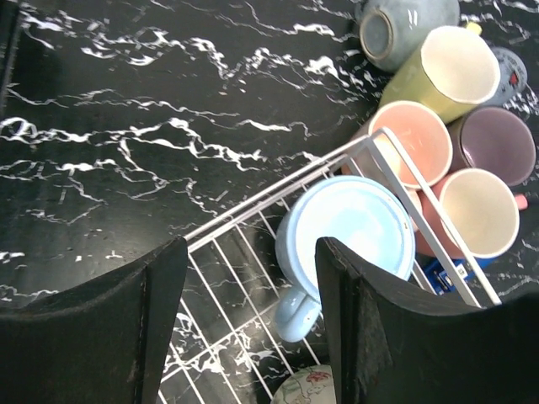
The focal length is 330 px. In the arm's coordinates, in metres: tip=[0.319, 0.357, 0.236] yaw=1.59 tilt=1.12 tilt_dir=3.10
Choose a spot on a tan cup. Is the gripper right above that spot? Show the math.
Tan cup: at (450, 75)
Spot straight below the gripper: (229, 266)
Error right in the picture ≈ 0.200 m
Error up in the picture ≈ 0.175 m
Picture right, in the arm's axes = (cos(yaw), sin(yaw)) = (cos(1.59), sin(1.59)) = (-0.019, 1.000)
Picture up, in the arm's axes = (-sin(yaw), cos(yaw)) = (-1.000, -0.019)
Move = error right × picture right + error up × picture up = 0.200 × (-0.019, 1.000) + 0.175 × (-1.000, -0.019) = (-0.179, 0.197) m
New position = tip + move = (0.319, 0.357) + (-0.179, 0.197) = (0.140, 0.554) m
Length of the move = √((-0.179)² + 0.197²) = 0.266 m
Lined up (within 0.02 m)? 0.266 ≥ 0.02, so no
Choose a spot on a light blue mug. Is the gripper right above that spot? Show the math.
Light blue mug: at (347, 208)
Spot straight below the gripper: (229, 266)
Error right in the picture ≈ 0.081 m
Error up in the picture ≈ 0.036 m
Picture right, in the arm's axes = (cos(yaw), sin(yaw)) = (cos(1.59), sin(1.59)) = (-0.019, 1.000)
Picture up, in the arm's axes = (-sin(yaw), cos(yaw)) = (-1.000, -0.019)
Move = error right × picture right + error up × picture up = 0.081 × (-0.019, 1.000) + 0.036 × (-1.000, -0.019) = (-0.038, 0.080) m
New position = tip + move = (0.319, 0.357) + (-0.038, 0.080) = (0.281, 0.437) m
Length of the move = √((-0.038)² + 0.080²) = 0.089 m
Lined up (within 0.02 m)? 0.089 ≥ 0.02, so no
